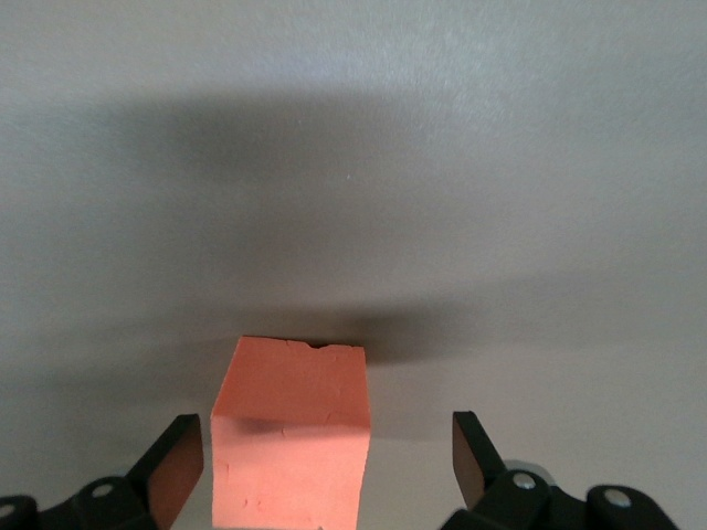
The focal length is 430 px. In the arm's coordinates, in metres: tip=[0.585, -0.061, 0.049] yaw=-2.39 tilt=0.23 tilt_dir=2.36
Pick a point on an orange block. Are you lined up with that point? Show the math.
Orange block: at (289, 433)
Where the gripper would land: (328, 412)
Offset right in the image ≈ -0.014 m
Offset up in the image ≈ -0.003 m
Image right, in the arm's axes = (cos(yaw), sin(yaw)) = (cos(-2.39), sin(-2.39)) = (-0.731, -0.683)
Image up, in the arm's axes = (-sin(yaw), cos(yaw)) = (0.683, -0.731)
Move = offset right × image right + offset up × image up = -0.014 × (-0.731, -0.683) + (-0.003) × (0.683, -0.731) = (0.008, 0.012) m
Goal = tip + move = (0.585, -0.061) + (0.008, 0.012) = (0.593, -0.049) m
Distance to move = √(0.008² + 0.012²) = 0.014 m
Lined up (within 0.02 m)? 0.014 < 0.02, so yes
